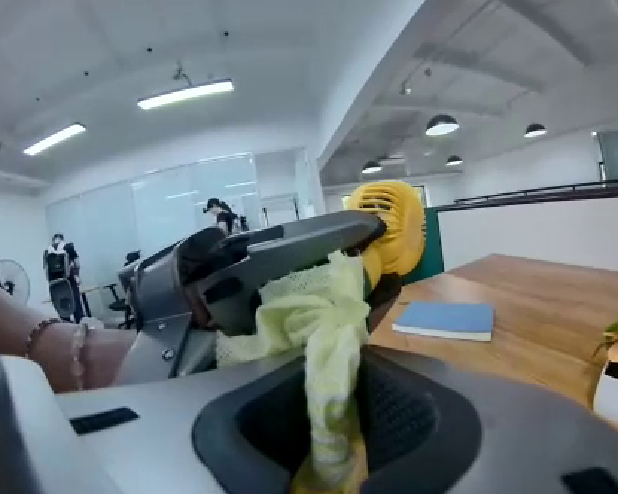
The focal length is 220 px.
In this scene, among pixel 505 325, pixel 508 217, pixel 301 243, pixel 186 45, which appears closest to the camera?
pixel 301 243

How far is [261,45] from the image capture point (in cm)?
254.9

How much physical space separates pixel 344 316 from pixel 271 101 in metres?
4.377

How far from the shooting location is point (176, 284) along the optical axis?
122 millimetres

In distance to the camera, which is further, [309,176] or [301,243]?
[309,176]

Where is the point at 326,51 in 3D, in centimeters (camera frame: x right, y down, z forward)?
(16.2, -262.8, 242.7)

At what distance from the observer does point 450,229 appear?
1.064 m

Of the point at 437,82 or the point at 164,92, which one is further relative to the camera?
the point at 437,82

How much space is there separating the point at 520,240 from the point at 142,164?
4918 mm

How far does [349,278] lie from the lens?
104 millimetres

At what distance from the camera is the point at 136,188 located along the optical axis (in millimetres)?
3503

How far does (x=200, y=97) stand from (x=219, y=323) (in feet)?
14.836

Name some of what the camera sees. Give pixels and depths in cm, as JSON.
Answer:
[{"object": "cloth", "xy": [323, 341], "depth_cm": 9.0}]

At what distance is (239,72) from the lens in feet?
9.753

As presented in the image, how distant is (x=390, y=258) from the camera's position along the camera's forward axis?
128mm

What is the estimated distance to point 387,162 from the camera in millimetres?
5251

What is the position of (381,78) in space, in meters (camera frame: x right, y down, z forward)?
(0.609, -1.502, 1.626)

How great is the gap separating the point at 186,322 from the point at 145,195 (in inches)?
178.74
